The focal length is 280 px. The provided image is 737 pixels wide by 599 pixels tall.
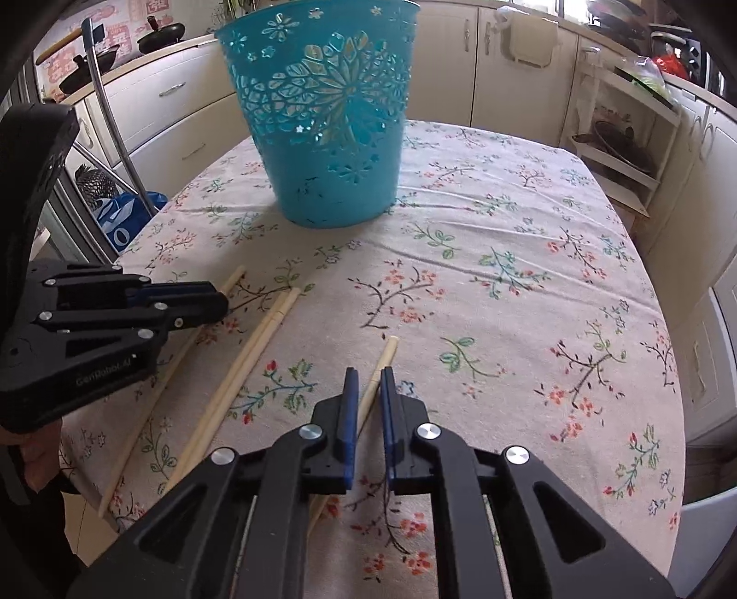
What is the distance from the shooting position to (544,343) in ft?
0.445

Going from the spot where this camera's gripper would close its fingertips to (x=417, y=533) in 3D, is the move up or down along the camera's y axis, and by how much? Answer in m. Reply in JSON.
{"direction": "down", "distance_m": 0.054}

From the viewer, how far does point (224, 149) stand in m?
1.132

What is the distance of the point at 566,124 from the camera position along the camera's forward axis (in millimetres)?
706

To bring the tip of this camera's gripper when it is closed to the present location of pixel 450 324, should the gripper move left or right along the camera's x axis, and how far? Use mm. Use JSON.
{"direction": "right", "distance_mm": 42}

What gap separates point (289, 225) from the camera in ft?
0.686

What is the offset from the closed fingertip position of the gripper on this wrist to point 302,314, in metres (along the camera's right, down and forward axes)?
(-0.039, -0.033, 0.028)

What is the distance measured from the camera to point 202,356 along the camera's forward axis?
0.466 ft

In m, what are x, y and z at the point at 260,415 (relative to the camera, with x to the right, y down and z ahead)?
(-0.053, 0.051, 0.122)

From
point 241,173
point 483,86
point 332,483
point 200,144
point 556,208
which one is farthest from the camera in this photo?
point 200,144

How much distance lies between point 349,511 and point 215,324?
12.8 centimetres

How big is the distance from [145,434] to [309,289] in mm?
136

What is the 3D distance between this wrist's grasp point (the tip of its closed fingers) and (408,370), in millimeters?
19

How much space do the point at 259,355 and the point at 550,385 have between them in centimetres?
15.4

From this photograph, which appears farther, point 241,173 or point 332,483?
point 241,173

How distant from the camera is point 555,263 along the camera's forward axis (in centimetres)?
17.0

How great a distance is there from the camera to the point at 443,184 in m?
0.234

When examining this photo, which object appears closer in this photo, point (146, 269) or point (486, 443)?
point (486, 443)

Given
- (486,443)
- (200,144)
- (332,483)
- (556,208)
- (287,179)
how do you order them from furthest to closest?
(200,144) > (556,208) > (287,179) > (486,443) > (332,483)

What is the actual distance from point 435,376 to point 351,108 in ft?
0.494

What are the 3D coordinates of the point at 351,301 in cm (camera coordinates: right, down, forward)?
(-1.1, -0.4, 16.1)

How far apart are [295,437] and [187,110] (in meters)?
1.414

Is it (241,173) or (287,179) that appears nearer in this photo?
(287,179)

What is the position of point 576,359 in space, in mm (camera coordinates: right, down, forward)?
(115, 28, 126)

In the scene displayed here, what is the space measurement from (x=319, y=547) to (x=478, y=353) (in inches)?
4.68

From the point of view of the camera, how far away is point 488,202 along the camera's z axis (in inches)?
8.48

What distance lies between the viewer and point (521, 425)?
111mm
